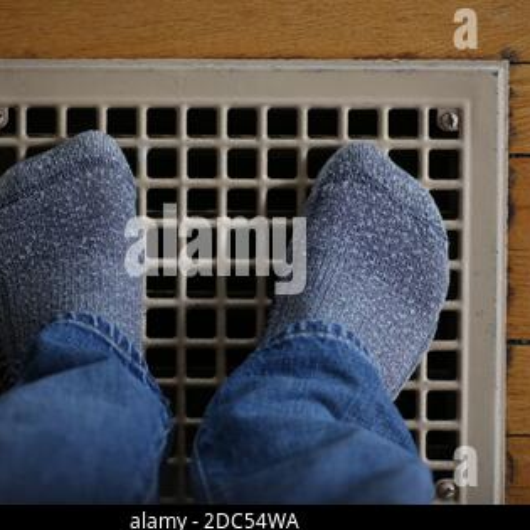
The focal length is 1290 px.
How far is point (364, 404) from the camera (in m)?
0.752
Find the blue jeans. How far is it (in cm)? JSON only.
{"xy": [241, 431], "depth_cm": 72.7}
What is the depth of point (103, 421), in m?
0.713
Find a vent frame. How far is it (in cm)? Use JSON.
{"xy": [170, 86], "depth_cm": 83.6}
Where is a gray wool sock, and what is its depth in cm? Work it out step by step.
Location: (56, 246)
Edges: (5, 381), (100, 135)
Apparent size = sqrt((100 - 5)**2 + (381 - 135)**2) = 264 px
Physical size ~ 17.3 cm
Depth = focal length * physical size / apparent size = 1290 * 17.3 / 264 = 84.5 cm
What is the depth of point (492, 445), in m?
0.849
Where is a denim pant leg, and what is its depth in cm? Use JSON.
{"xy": [69, 426], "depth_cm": 70.5}
